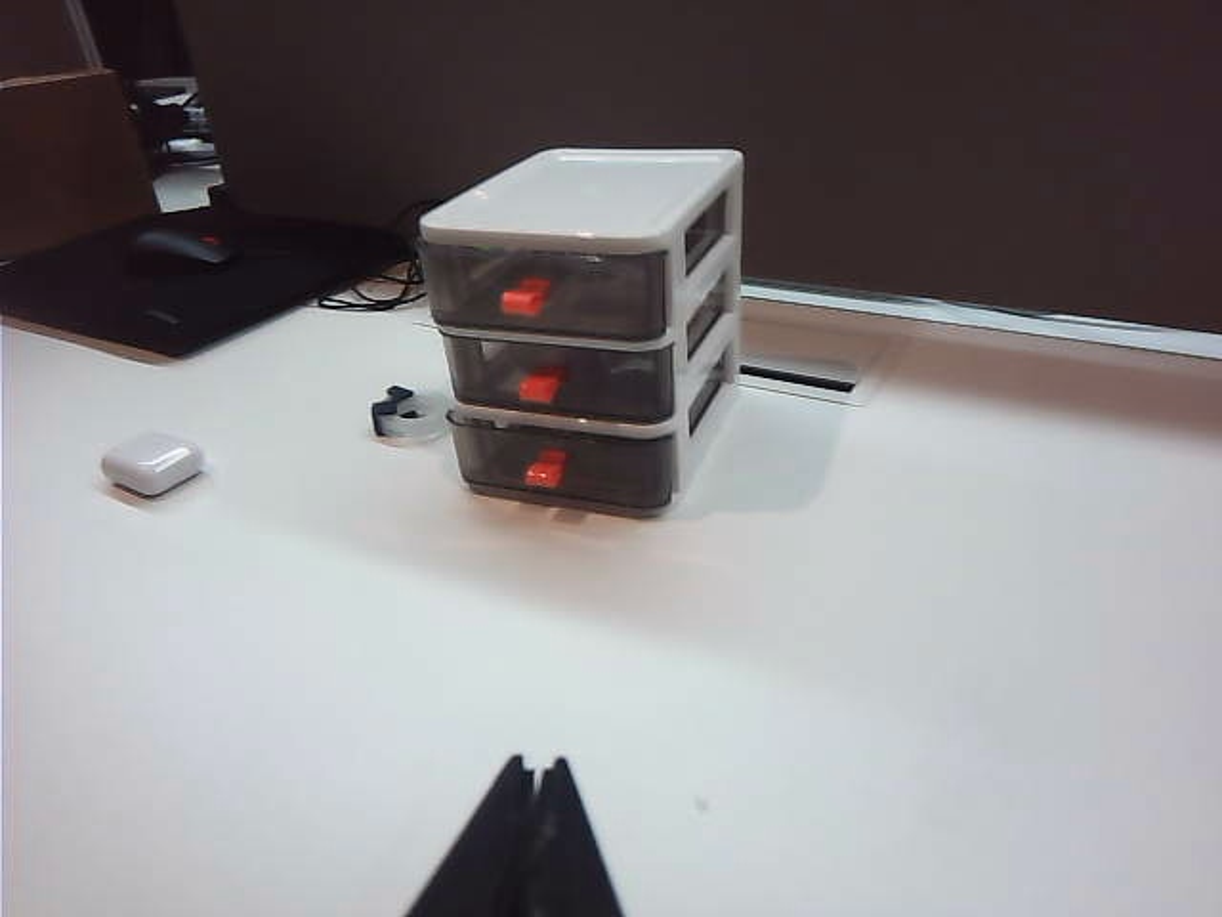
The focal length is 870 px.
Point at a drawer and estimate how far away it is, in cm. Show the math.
Position in the image: (499, 373)
Endpoints: (556, 412), (560, 345)
Span in pixels = √((560 − 556)² + (412 − 345)²) = 67 px
Actual span ≈ 3.7 cm
Distance from the camera = focal length × actual span / span in pixels = 870 × 3.7 / 67 = 48.0 cm
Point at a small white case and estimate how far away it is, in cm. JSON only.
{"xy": [149, 463], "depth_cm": 52.5}
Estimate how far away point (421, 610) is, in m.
0.425
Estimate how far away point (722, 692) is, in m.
0.366
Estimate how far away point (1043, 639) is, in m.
0.381
